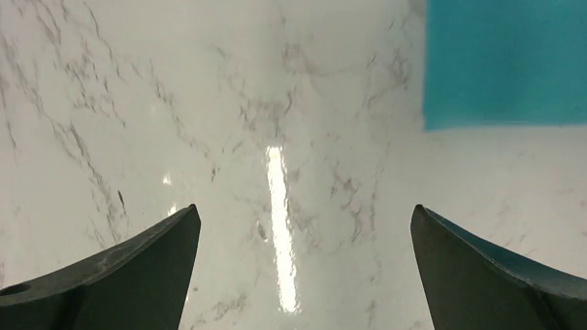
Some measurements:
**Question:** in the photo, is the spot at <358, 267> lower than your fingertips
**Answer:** yes

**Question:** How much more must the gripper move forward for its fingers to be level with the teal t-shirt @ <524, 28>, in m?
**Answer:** 0.105

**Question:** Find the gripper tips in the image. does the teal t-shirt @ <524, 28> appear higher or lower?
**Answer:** higher

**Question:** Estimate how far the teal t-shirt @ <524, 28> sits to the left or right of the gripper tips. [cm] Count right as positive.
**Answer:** 11.9

